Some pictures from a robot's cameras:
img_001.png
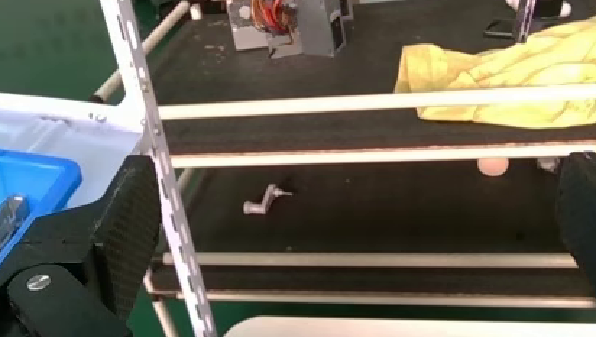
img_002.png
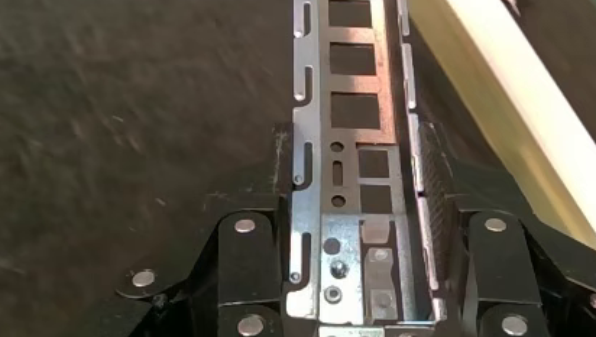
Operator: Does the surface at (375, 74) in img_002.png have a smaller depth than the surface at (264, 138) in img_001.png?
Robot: yes
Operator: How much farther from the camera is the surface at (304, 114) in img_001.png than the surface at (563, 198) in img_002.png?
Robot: 87cm
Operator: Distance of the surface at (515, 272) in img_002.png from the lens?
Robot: approx. 11cm
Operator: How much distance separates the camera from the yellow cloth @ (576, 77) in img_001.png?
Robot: approx. 104cm
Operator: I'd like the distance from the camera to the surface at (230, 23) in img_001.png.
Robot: approx. 159cm
